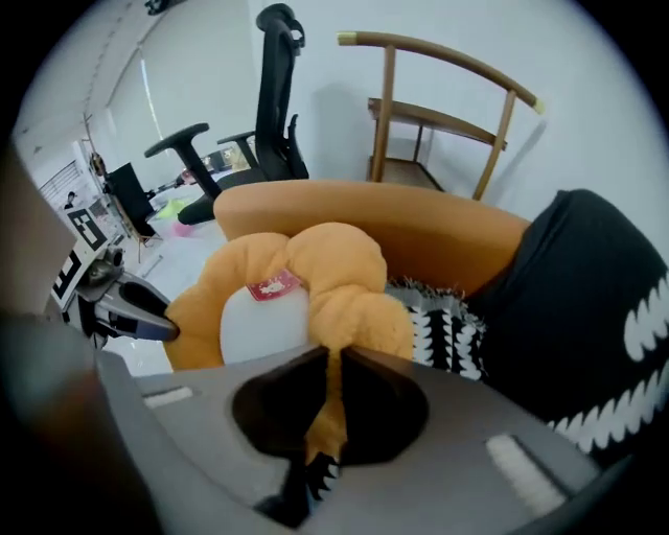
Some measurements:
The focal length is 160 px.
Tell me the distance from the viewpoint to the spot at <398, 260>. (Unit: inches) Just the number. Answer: 9.0
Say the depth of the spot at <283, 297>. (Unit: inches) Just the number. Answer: 6.0
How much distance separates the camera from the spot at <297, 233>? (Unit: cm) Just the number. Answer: 23.8
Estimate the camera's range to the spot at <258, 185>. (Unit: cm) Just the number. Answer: 24.3
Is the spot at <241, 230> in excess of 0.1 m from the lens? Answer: yes
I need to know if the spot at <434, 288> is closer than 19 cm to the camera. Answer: no
